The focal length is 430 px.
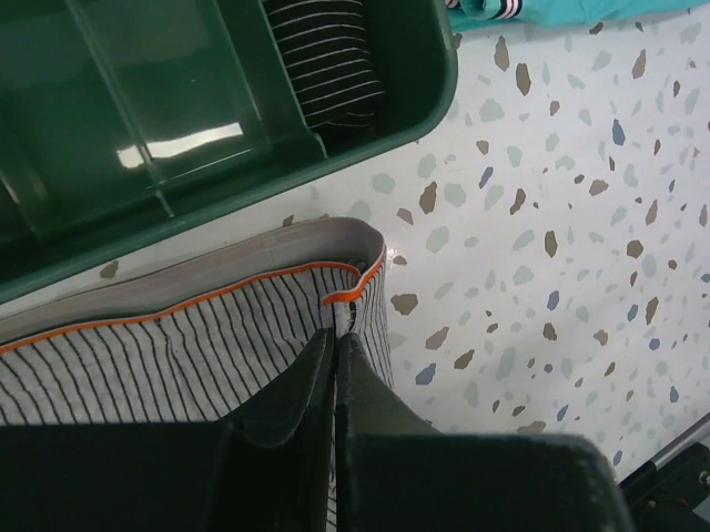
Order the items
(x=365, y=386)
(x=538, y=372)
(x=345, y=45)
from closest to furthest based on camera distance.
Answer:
(x=365, y=386), (x=345, y=45), (x=538, y=372)

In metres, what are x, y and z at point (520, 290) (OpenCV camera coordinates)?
(0.118, 0.016, 0.321)

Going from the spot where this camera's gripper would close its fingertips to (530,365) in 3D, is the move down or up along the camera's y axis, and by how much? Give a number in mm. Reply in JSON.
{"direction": "down", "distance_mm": 51}

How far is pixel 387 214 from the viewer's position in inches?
10.44

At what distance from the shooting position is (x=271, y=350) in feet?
0.784

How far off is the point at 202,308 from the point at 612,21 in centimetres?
34.3

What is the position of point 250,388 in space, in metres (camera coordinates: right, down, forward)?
(-0.062, 0.066, 0.238)

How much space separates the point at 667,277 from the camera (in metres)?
0.390

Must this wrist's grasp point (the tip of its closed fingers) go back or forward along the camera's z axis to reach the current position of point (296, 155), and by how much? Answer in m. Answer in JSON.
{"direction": "forward", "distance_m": 0.038}

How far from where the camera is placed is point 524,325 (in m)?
0.328

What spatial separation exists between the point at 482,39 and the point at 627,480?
1.411 ft

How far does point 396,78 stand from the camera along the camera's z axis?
0.637ft

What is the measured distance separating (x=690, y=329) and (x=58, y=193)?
522 mm

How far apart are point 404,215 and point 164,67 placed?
0.151m

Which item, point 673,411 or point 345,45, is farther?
point 673,411

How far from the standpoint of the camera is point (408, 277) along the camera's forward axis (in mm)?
279

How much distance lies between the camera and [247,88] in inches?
8.58

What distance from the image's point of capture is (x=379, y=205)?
0.262m

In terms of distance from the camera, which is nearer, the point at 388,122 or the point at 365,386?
the point at 365,386

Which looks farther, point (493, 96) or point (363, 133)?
point (493, 96)

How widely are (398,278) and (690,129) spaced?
11.86 inches

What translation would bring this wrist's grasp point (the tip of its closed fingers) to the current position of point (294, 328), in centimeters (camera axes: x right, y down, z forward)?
(-2.9, 0.8, 9.2)

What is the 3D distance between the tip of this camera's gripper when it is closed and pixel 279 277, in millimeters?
95

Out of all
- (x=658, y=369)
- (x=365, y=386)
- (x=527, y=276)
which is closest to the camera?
(x=365, y=386)

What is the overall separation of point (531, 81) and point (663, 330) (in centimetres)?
27.5

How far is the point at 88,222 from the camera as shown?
20.0 cm

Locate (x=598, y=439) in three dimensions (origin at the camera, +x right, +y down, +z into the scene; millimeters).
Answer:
(217, 156, 392)
